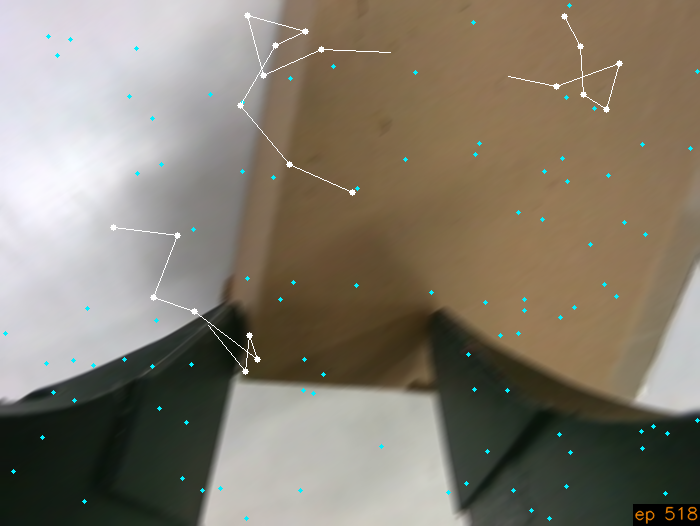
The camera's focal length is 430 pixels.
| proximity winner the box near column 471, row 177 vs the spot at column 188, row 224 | the box near column 471, row 177 |
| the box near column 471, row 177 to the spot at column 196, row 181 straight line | 10.5 centimetres |
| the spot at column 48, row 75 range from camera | 14.7 centimetres |
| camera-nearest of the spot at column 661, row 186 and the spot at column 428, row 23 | the spot at column 428, row 23 |
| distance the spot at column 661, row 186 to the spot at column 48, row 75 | 23.0 centimetres |
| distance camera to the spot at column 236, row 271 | 17.3 centimetres |
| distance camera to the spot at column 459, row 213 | 13.8 centimetres |
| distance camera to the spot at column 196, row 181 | 17.1 centimetres |
